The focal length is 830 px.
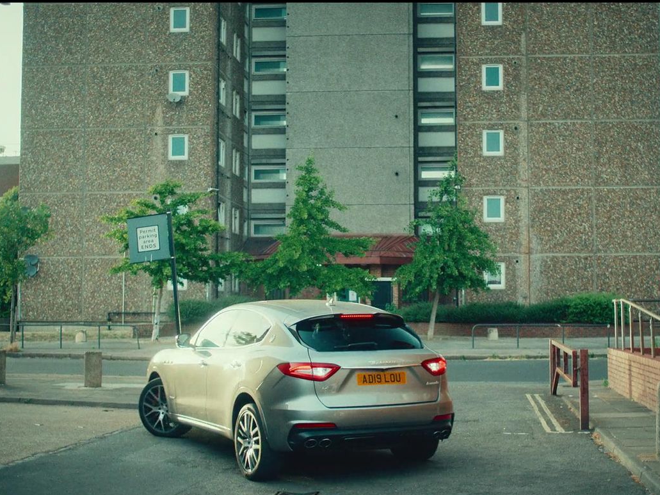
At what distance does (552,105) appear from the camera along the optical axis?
135 feet

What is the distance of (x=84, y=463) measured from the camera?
8256 millimetres

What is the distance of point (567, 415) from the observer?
11576mm

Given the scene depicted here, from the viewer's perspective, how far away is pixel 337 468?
796cm

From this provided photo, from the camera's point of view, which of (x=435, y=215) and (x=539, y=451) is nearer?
(x=539, y=451)

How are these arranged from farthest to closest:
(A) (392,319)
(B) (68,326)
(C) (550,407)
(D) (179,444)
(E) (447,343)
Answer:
(B) (68,326)
(E) (447,343)
(C) (550,407)
(D) (179,444)
(A) (392,319)

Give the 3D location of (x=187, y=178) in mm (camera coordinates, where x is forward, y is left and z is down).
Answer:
(42940, 7341, -3526)

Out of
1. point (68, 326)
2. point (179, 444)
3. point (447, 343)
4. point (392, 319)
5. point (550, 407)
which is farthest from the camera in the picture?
point (68, 326)

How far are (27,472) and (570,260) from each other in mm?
36066

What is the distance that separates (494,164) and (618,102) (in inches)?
270

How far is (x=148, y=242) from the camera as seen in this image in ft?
50.9

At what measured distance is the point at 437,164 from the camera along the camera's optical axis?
154 ft

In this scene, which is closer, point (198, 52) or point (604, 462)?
point (604, 462)

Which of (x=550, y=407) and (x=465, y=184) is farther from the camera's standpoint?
(x=465, y=184)

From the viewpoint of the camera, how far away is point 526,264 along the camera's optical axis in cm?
4098

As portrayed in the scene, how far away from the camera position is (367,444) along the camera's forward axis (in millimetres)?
7173

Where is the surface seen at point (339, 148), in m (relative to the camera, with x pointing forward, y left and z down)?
(44.78, -0.53, -5.37)

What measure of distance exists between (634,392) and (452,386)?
14.5 feet

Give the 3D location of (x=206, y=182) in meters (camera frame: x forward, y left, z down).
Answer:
(42.77, 6.33, -3.35)

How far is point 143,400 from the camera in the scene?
10.1 meters

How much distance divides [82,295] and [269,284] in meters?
14.0

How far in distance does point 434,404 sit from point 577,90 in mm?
36760

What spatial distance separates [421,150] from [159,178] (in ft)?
48.0
